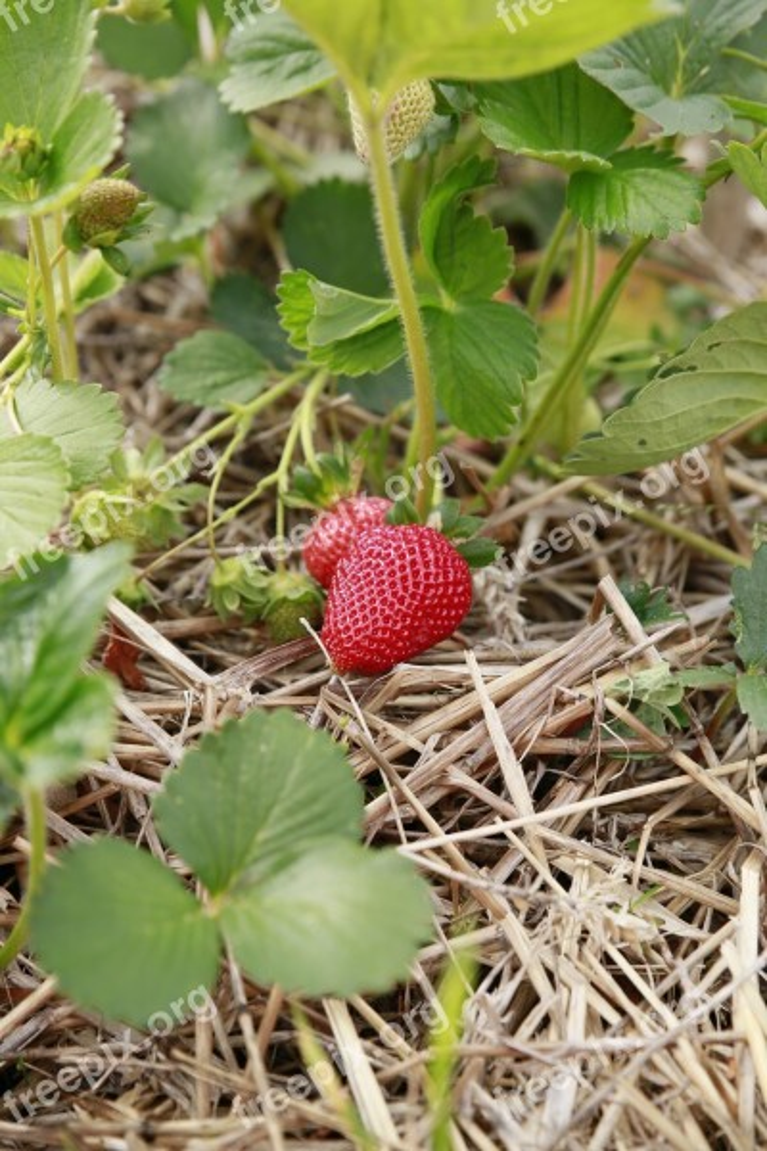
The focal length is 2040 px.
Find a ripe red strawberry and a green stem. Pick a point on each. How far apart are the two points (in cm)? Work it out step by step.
Ripe red strawberry: at (394, 597), depth ≈ 48.0 cm
Green stem: at (405, 305), depth ≈ 47.1 cm
Difference in the image plane ≈ 6.7 cm
Depth difference = 48.0 − 47.1 = 0.9 cm
Distance = √(difference in the image plane² + depth difference²) = √(6.7² + 0.9²) = 6.8 cm
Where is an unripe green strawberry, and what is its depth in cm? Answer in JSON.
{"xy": [397, 119], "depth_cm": 48.5}
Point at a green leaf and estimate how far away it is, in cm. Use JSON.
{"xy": [330, 923], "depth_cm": 39.7}
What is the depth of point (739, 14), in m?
0.512
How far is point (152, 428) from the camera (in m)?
0.607
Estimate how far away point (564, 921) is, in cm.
44.8
